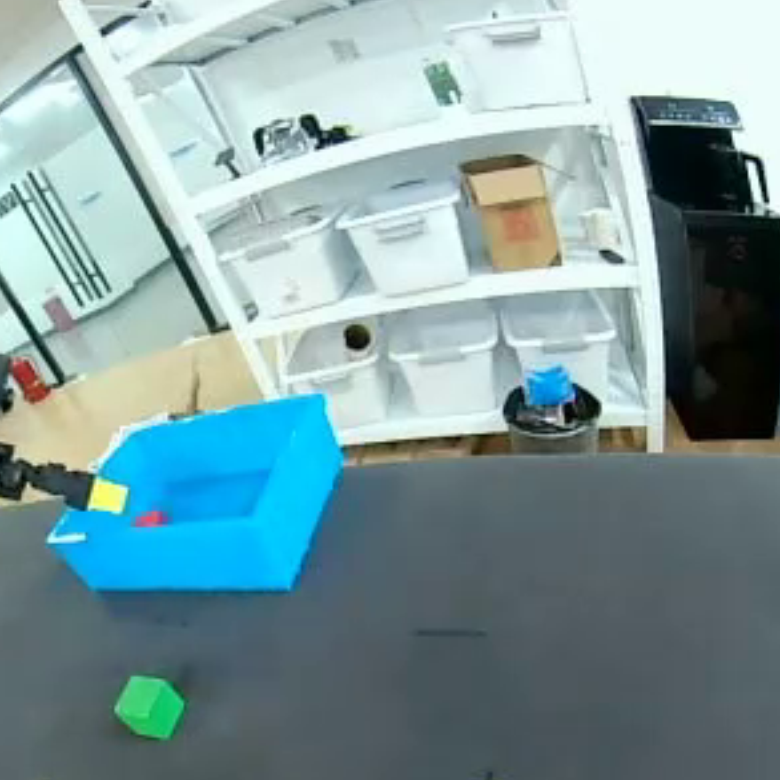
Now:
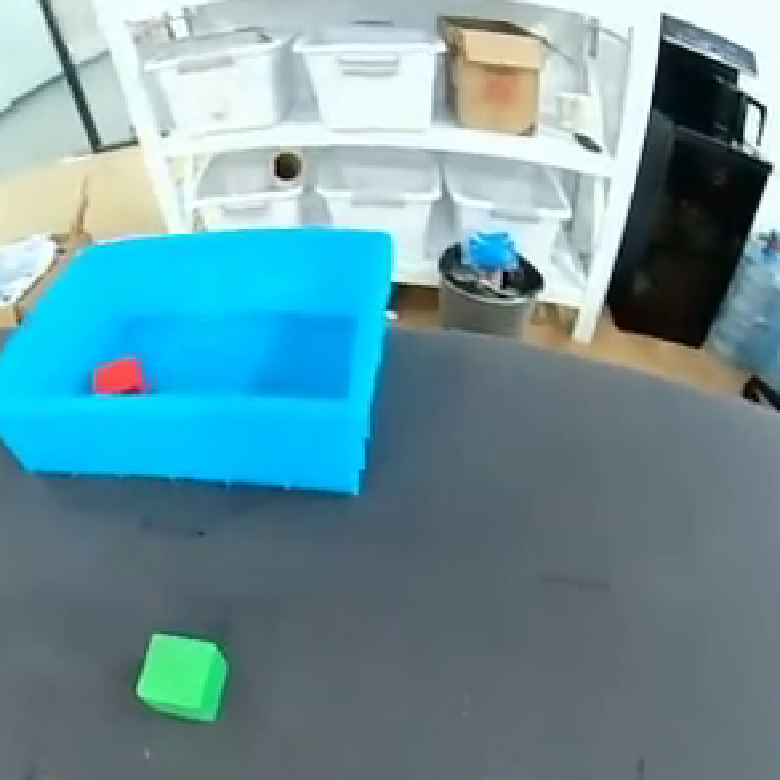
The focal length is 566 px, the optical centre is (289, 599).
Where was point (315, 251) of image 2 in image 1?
[284, 415]
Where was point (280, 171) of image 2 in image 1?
[351, 343]
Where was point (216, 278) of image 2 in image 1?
[221, 444]
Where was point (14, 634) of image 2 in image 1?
[62, 687]
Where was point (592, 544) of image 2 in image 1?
[466, 598]
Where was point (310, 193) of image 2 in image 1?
[384, 359]
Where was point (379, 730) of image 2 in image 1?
[268, 740]
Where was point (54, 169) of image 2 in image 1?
[178, 348]
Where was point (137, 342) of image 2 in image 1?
[174, 497]
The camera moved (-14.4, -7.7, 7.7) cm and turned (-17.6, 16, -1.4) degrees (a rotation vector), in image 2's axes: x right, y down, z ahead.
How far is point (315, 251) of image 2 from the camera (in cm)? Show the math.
Match in image 1: (284, 415)
Lens distortion: too large to triangulate
Depth by eye ~ 31.1 cm
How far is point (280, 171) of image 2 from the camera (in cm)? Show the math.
Match in image 1: (351, 343)
Lens distortion: too large to triangulate
Depth by eye ~ 103.6 cm
